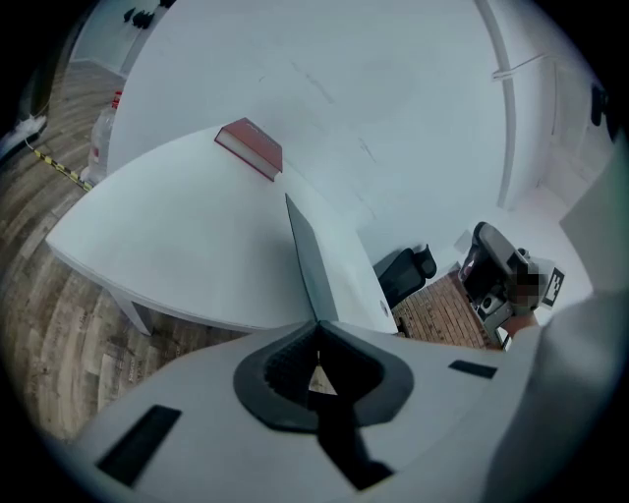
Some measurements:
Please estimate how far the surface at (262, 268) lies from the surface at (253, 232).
58 mm

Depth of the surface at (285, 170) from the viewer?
463 mm

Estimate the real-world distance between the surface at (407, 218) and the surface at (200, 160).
1019 mm

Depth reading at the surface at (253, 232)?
205 mm

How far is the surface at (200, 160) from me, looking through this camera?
181 mm

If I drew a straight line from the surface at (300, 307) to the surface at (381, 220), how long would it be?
801 mm

